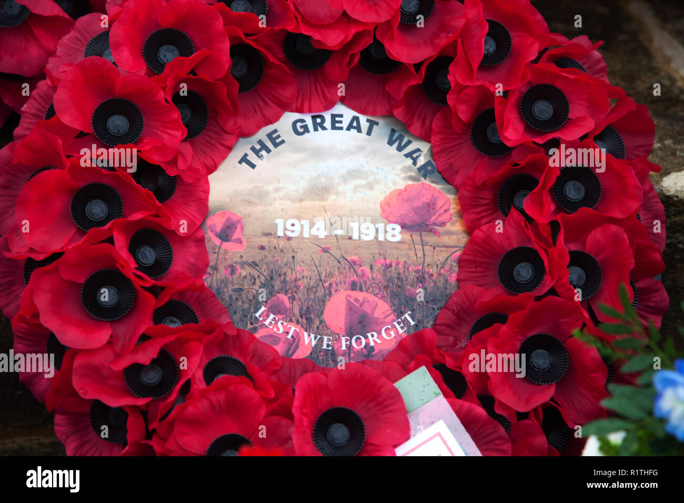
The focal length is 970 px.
[INFO] camera range to the black poppy center at (152, 376): 610 mm
[INFO] the black poppy center at (152, 376) real-world length: 34 mm
[INFO] length of the red poppy at (76, 205): 87 mm
[INFO] the red poppy at (76, 205) to the white card at (431, 443) dist: 270 mm
